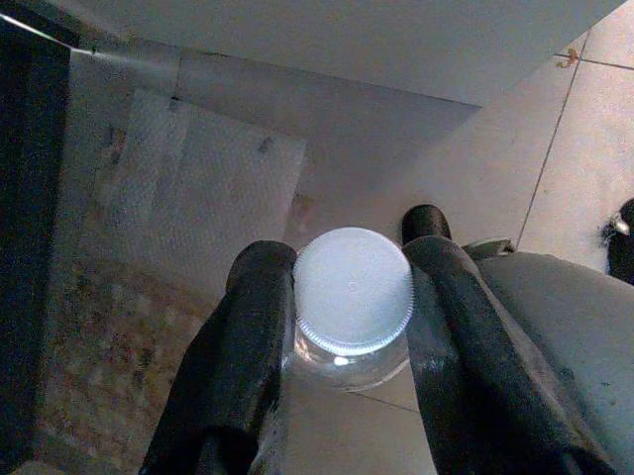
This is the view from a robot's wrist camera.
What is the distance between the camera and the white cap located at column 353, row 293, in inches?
3.5 in
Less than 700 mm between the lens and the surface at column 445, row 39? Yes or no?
Yes
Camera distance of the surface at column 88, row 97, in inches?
26.0 in
